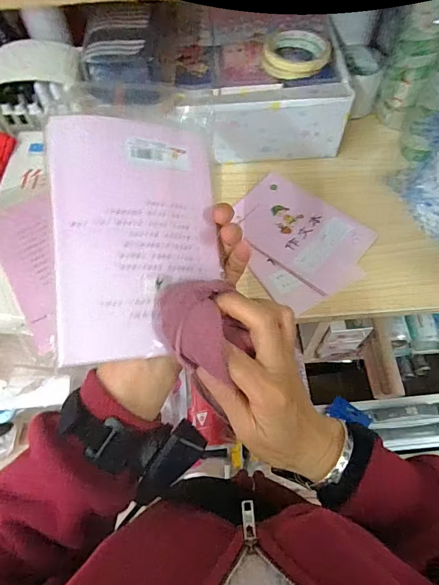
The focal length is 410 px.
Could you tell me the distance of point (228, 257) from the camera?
342mm

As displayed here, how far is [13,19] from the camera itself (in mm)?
570

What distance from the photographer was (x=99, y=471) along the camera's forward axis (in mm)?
290

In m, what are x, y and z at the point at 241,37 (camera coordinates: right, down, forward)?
(0.035, -0.394, 0.626)

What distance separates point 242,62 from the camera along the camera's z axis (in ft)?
1.97

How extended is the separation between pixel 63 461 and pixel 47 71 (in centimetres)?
48.3

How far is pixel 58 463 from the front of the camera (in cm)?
29.1

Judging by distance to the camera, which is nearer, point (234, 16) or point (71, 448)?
point (71, 448)

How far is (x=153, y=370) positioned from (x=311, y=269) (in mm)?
303

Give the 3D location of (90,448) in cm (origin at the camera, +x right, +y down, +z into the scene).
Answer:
(-9.3, 11.3, 29.3)

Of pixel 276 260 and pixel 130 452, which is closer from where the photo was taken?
pixel 130 452

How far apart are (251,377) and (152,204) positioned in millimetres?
148

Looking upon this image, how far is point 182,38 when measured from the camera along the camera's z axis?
61.7cm

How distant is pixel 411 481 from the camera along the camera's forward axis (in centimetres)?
31.7

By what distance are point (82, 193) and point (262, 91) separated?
383 millimetres

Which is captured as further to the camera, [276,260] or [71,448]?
[276,260]

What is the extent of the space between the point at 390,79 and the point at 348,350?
0.43m

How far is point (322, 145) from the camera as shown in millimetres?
623

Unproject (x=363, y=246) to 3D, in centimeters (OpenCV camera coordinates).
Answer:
(19.5, -6.2, 55.0)

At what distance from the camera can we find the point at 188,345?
274mm

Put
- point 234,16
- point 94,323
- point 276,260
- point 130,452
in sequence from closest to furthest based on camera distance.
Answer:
point 94,323, point 130,452, point 276,260, point 234,16

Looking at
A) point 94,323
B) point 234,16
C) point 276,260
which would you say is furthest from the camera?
point 234,16
